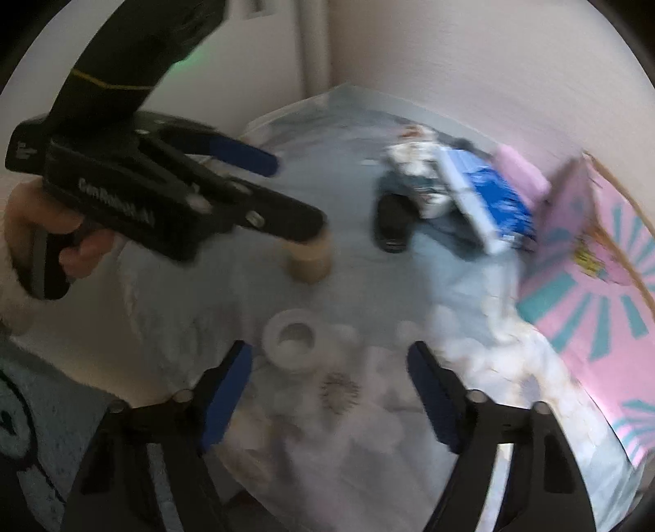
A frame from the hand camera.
Prompt: Tell me how far it is between the tan roll at <310, 260> and pixel <400, 405>.
Response: ~0.109 metres.

Prompt: what's the real distance pixel <280, 123> to the white tape roll at <291, 339>
Response: ~0.252 metres.

Prompt: Which object, pixel <246, 329> or pixel <400, 405>, has more distance to the camera?
Response: Pixel <246, 329>.

